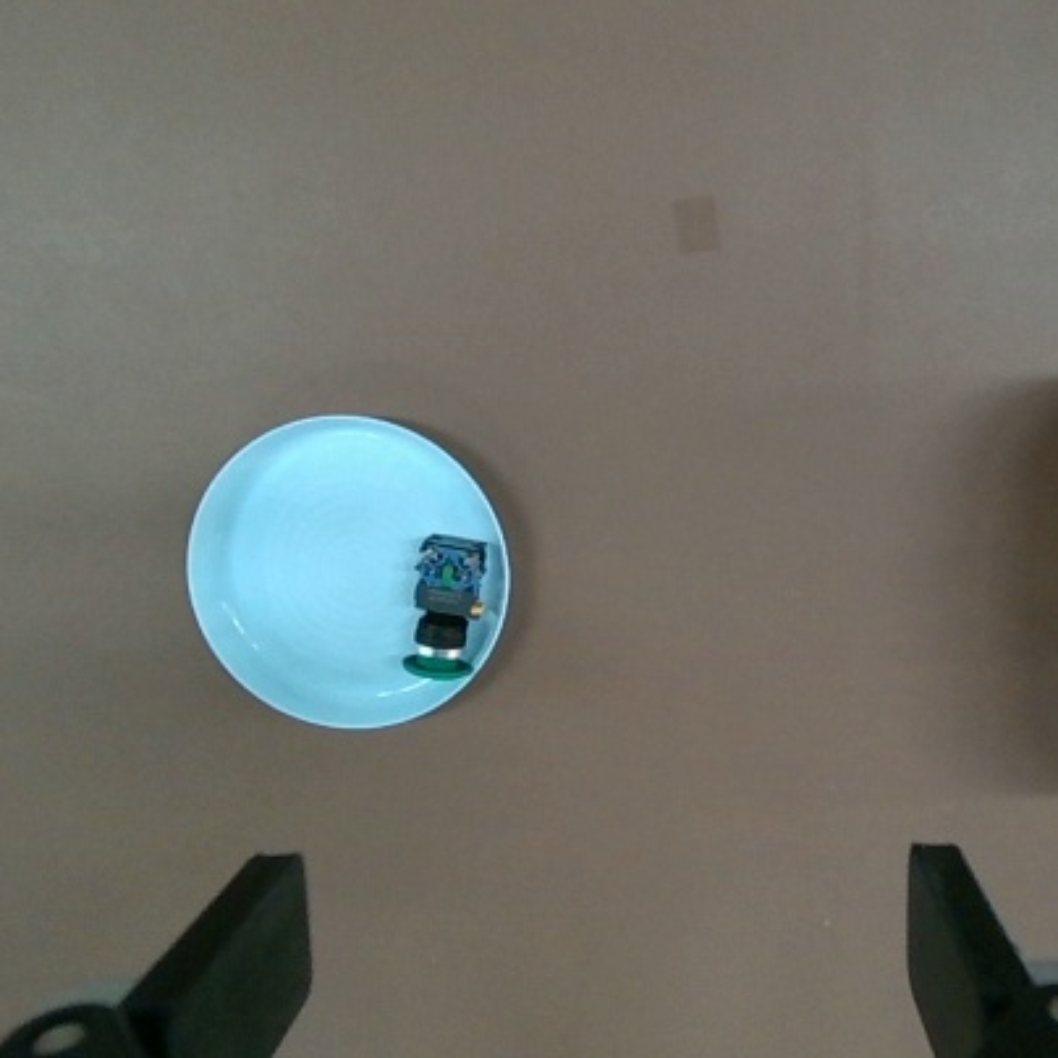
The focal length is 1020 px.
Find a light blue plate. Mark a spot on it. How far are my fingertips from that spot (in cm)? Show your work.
Where the fingertips would meet: at (615, 866), depth ≈ 16.4 cm
Light blue plate: at (312, 525), depth ≈ 59.6 cm
Ahead = object depth - fingertip depth = 59.6 - 16.4 = 43.2 cm
Right of the fingertips ≈ -20.5 cm
Down from the fingertips ≈ -3.7 cm
Total distance = sqrt(ahead^2 + right^2 + down^2) = sqrt(43.2^2 + (-20.5)^2 + (-3.7)^2) = 48.0 cm
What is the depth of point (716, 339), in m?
0.58
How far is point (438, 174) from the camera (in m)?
0.57
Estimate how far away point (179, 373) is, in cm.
58.4
